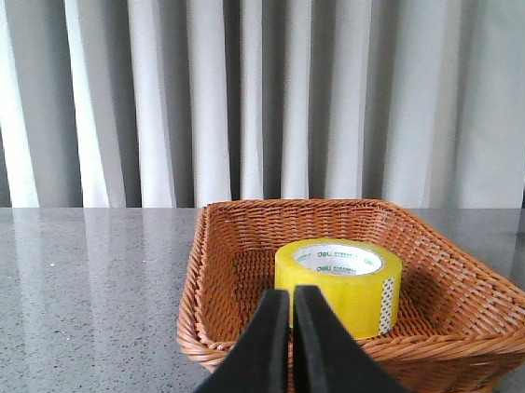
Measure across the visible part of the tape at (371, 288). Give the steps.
True span ≈ 9.9 cm
Edge pixels: (275, 281), (398, 293)
Span in pixels = √((398 - 275)² + (293 - 281)²) = 124 px
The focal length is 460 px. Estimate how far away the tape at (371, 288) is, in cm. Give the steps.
Distance from the camera = focal length × true span / span in pixels = 460 × 9.9 / 124 = 36.7 cm
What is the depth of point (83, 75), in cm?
65.8
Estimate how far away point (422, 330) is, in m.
0.38
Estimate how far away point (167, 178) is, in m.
0.71
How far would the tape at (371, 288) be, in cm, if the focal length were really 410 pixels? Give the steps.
Distance from the camera = focal length × true span / span in pixels = 410 × 9.9 / 124 = 32.7 cm
